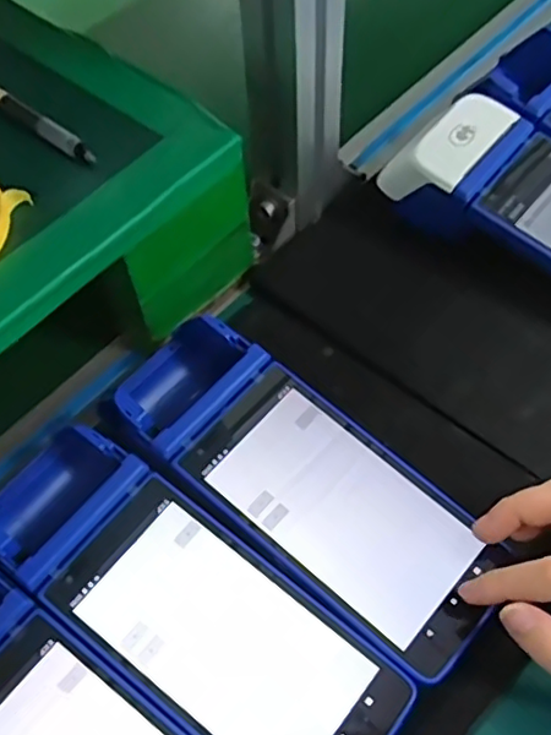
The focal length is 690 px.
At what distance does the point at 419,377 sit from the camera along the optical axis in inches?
16.06

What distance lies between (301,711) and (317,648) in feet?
0.096

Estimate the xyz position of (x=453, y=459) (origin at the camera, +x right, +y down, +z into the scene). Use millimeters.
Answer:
(99, 52, 381)

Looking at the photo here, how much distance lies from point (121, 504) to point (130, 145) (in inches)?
7.66

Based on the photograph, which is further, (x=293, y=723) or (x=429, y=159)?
(x=429, y=159)

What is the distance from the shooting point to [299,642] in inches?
12.11

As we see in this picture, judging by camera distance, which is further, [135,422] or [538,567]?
[135,422]

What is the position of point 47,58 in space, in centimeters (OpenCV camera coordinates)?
(-13.4, -17.8, 43.1)

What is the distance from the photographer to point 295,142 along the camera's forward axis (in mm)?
431

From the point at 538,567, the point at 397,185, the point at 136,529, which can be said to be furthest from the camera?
the point at 397,185

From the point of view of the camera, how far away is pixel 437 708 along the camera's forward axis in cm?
29.4

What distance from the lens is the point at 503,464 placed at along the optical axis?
1.218 ft

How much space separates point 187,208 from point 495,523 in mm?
233

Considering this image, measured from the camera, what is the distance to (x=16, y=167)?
0.382 meters

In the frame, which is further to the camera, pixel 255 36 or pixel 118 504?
pixel 255 36

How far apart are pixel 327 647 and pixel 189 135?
0.278 metres

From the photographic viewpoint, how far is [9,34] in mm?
447

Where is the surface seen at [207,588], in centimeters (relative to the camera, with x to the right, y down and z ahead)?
(-3.3, 10.8, 32.3)

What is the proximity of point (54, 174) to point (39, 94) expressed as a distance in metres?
0.060

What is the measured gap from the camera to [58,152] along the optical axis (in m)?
0.384

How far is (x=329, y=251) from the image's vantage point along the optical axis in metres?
0.457

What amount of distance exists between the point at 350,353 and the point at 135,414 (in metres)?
0.144

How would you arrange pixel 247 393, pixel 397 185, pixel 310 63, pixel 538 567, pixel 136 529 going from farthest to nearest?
pixel 397 185 > pixel 310 63 > pixel 247 393 > pixel 136 529 > pixel 538 567
